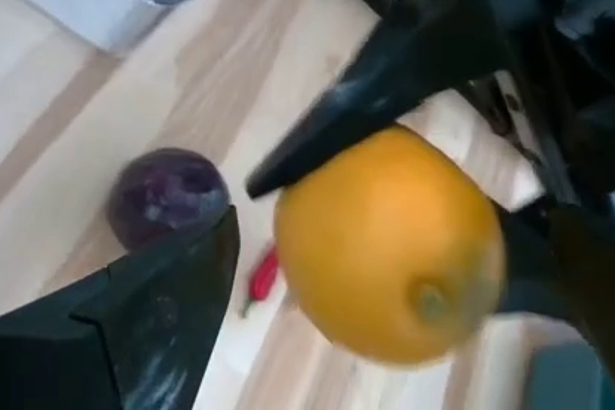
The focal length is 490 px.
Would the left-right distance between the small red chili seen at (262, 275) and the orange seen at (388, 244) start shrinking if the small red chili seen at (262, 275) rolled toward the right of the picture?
yes
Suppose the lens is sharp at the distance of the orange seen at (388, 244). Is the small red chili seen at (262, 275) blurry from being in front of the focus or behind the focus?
behind the focus
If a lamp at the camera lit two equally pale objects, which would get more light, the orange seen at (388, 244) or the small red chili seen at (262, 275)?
the orange
